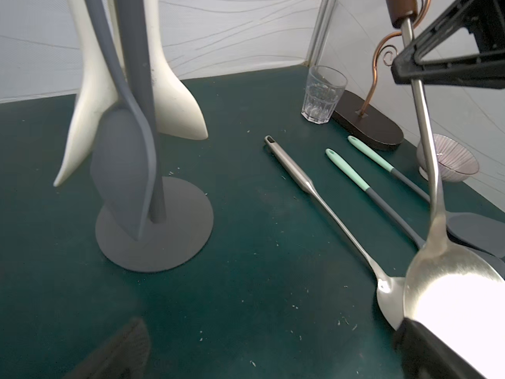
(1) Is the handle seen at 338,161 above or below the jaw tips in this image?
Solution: above
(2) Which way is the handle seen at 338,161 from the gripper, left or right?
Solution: right
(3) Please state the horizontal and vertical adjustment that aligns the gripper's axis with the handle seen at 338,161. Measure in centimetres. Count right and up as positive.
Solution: (12.0, -8.9)
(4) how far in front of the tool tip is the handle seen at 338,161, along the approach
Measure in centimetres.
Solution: 38.8
